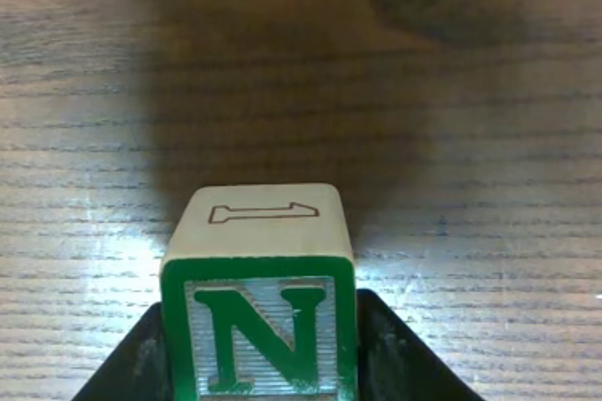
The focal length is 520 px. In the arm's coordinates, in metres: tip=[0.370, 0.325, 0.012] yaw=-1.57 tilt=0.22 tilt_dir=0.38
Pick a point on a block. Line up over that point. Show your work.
Block: at (257, 275)
Going straight down, the gripper lands at: (249, 342)
Error right in the image ≈ 0.002 m
Error up in the image ≈ 0.019 m
Image right, in the arm's axes = (cos(yaw), sin(yaw)) = (cos(-1.57), sin(-1.57)) = (0.001, -1.000)
Image up, in the arm's axes = (-sin(yaw), cos(yaw)) = (1.000, 0.001)
Move = error right * image right + error up * image up = 0.002 * (0.001, -1.000) + 0.019 * (1.000, 0.001) = (0.019, -0.002) m
Goal = tip + move = (0.370, 0.325) + (0.019, -0.002) = (0.389, 0.323) m
Length of the move = sqrt(0.019^2 + (-0.002)^2) = 0.019 m
Lined up before moving (within 0.02 m)? 0.019 < 0.02, so yes
